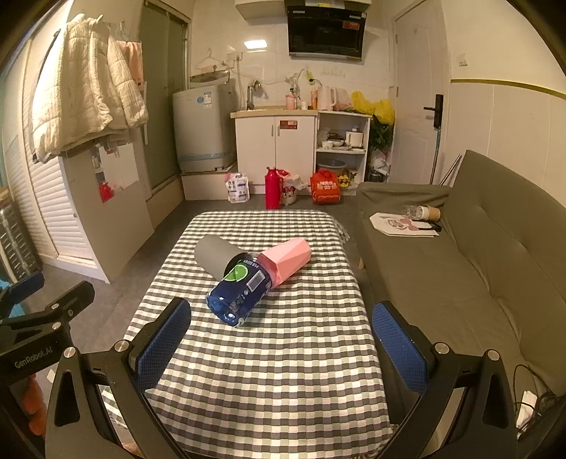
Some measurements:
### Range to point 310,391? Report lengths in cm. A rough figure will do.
22 cm.

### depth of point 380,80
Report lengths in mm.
It's about 1650 mm away.

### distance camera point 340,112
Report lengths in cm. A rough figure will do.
It's 165 cm away.

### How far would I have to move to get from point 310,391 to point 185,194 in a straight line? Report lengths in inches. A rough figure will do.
That's roughly 84 in.

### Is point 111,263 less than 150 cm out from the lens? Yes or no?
Yes.

